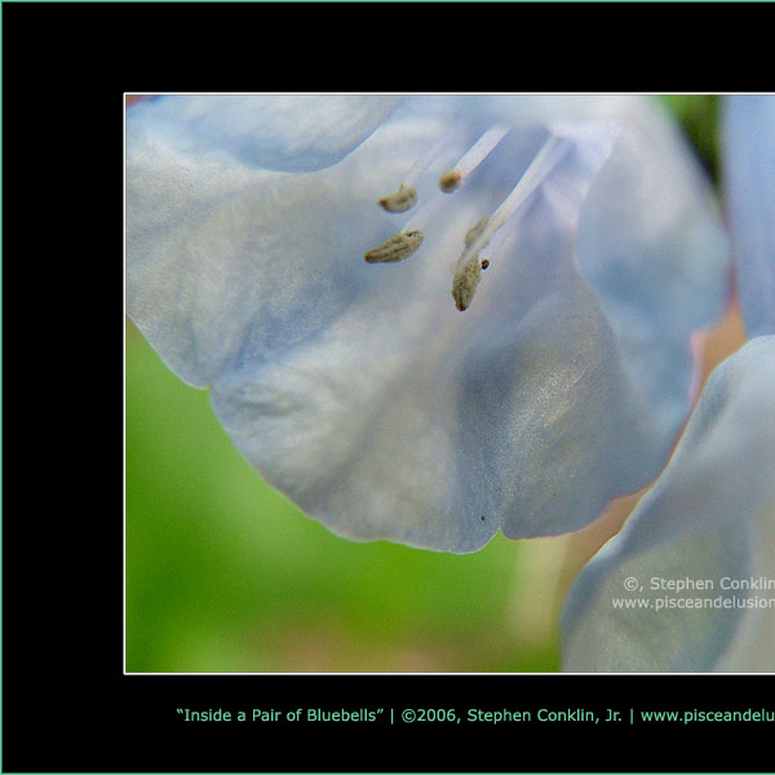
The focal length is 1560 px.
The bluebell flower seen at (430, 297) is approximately 2.2 cm in width.
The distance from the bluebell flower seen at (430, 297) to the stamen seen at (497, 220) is 0.5 cm.
